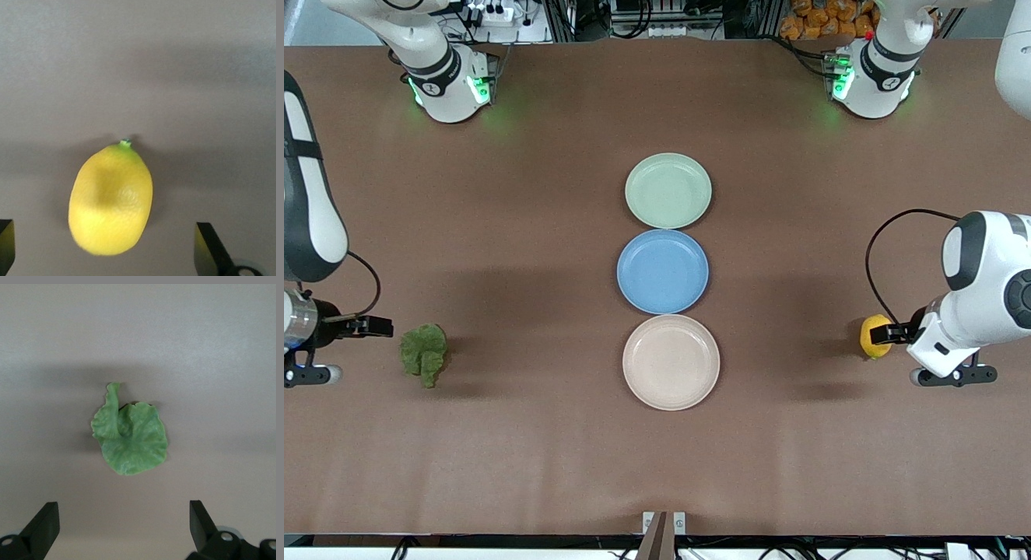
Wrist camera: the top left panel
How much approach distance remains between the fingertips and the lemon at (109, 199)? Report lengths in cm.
4.9
